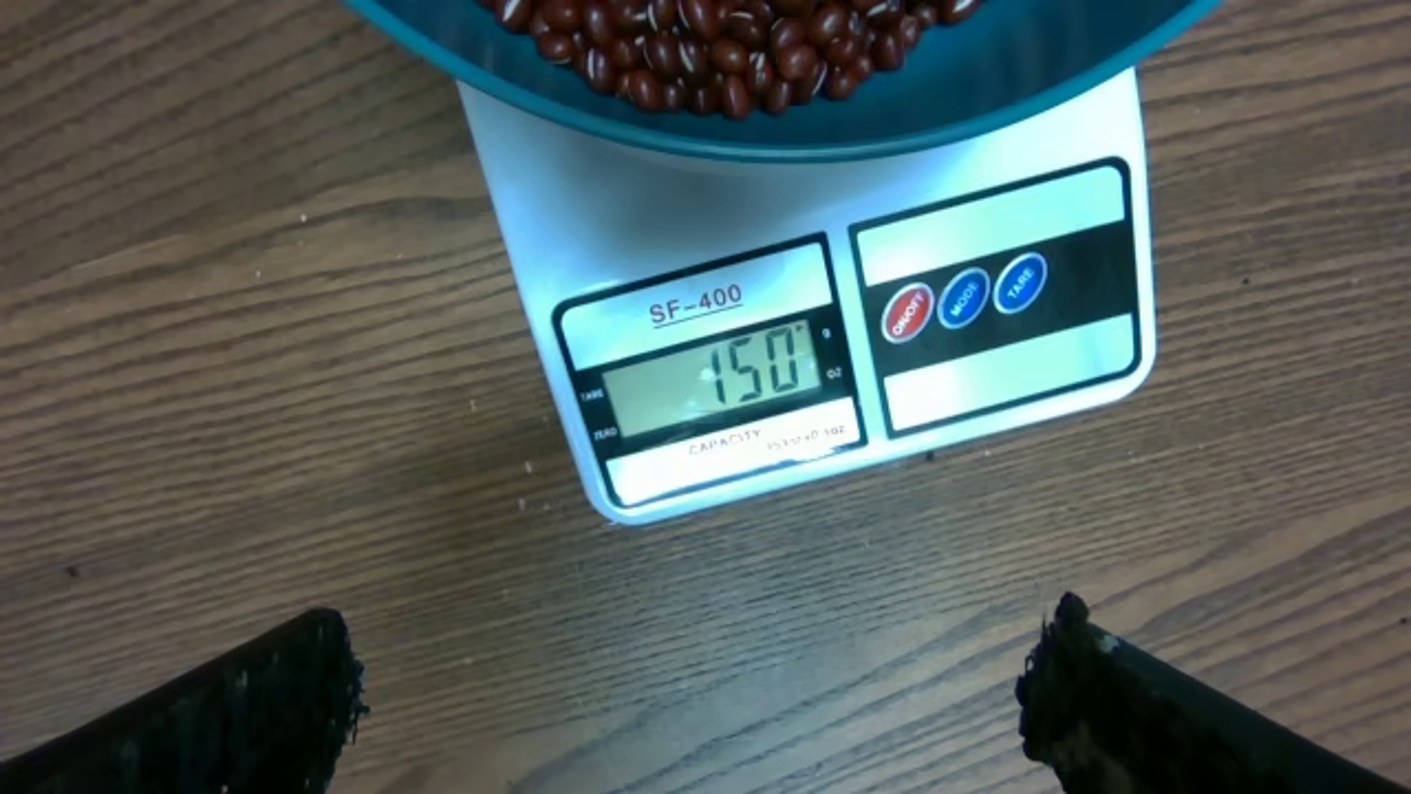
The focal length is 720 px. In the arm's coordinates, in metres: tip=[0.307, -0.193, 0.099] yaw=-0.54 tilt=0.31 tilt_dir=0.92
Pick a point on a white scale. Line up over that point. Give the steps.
White scale: at (805, 320)
Spot straight below the gripper: (692, 475)
Offset right in the picture ~ 0.027 m
Offset up in the picture ~ 0.040 m
Picture right, in the arm's axes = (cos(yaw), sin(yaw)) = (cos(-0.54), sin(-0.54)) = (0.858, -0.514)
Picture up, in the arm's axes = (-sin(yaw), cos(yaw)) = (0.514, 0.858)
Move = offset right * picture right + offset up * picture up = 0.027 * (0.858, -0.514) + 0.040 * (0.514, 0.858) = (0.044, 0.020) m
New position = tip + move = (0.307, -0.193) + (0.044, 0.020) = (0.351, -0.173) m
Length of the move = sqrt(0.044**2 + 0.020**2) = 0.048 m
Lined up already (within 0.02 m)? 0.048 >= 0.02, so no
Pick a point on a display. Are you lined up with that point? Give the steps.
Display: at (733, 373)
Spot straight below the gripper: (692, 475)
Offset right in the picture ~ 0.010 m
Offset up in the picture ~ 0.027 m
Picture right, in the arm's axes = (cos(yaw), sin(yaw)) = (cos(-0.54), sin(-0.54)) = (0.858, -0.514)
Picture up, in the arm's axes = (-sin(yaw), cos(yaw)) = (0.514, 0.858)
Move = offset right * picture right + offset up * picture up = 0.010 * (0.858, -0.514) + 0.027 * (0.514, 0.858) = (0.022, 0.018) m
New position = tip + move = (0.307, -0.193) + (0.022, 0.018) = (0.329, -0.175) m
Length of the move = sqrt(0.022**2 + 0.018**2) = 0.028 m
Lined up (within 0.02 m)? 0.028 >= 0.02, so no
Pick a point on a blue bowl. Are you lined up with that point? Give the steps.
Blue bowl: at (1017, 36)
Spot straight below the gripper: (692, 475)
Offset right in the picture ~ 0.054 m
Offset up in the picture ~ 0.091 m
Picture right, in the arm's axes = (cos(yaw), sin(yaw)) = (cos(-0.54), sin(-0.54)) = (0.858, -0.514)
Picture up, in the arm's axes = (-sin(yaw), cos(yaw)) = (0.514, 0.858)
Move = offset right * picture right + offset up * picture up = 0.054 * (0.858, -0.514) + 0.091 * (0.514, 0.858) = (0.093, 0.050) m
New position = tip + move = (0.307, -0.193) + (0.093, 0.050) = (0.400, -0.143) m
Length of the move = sqrt(0.093**2 + 0.050**2) = 0.106 m
Lined up (within 0.02 m)? 0.106 >= 0.02, so no
